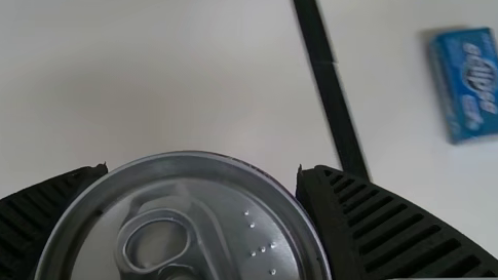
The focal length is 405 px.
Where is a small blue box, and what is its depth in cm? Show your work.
Location: (476, 85)
Opposite edges: (458, 30), (485, 138)
Span in the image = √((485 - 458)² + (138 - 30)²) = 111 px
Real span ≈ 7.8 cm
Distance = focal length · real span / span in the image = 405 · 7.8 / 111 = 28.5 cm
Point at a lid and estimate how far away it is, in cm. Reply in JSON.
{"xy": [196, 254], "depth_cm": 7.7}
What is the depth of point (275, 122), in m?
0.287
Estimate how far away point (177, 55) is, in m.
0.297
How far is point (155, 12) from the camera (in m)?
0.304
